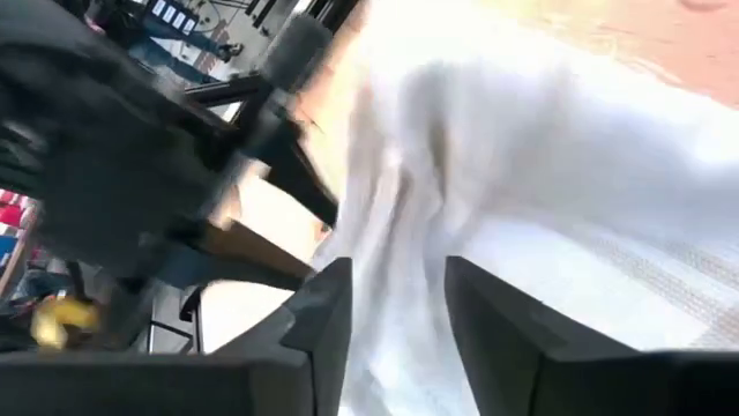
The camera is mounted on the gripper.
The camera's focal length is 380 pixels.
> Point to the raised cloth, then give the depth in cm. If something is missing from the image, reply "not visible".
(403, 173), 24.2 cm
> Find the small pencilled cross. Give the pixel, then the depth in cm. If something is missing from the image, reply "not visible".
not visible
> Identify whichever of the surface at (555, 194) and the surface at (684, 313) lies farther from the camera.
The surface at (555, 194)
